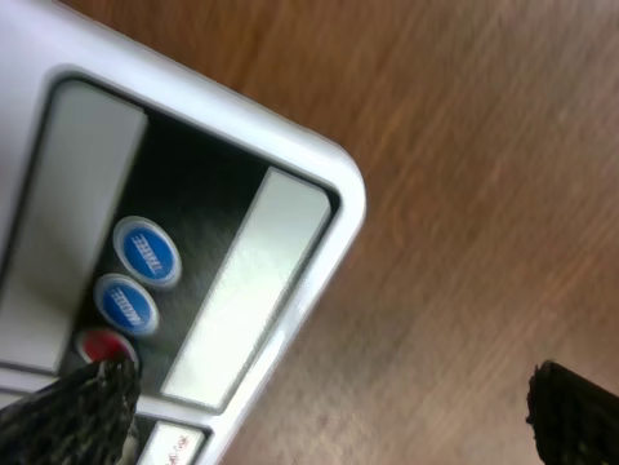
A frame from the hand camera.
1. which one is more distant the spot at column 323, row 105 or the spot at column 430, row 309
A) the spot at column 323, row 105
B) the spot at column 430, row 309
B) the spot at column 430, row 309
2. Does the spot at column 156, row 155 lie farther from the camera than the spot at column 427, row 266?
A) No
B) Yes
A) No
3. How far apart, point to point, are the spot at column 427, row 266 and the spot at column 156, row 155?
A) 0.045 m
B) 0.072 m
B) 0.072 m
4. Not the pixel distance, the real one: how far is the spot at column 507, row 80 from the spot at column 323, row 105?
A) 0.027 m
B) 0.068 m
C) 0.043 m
C) 0.043 m
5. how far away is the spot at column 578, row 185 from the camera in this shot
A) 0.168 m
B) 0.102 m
B) 0.102 m
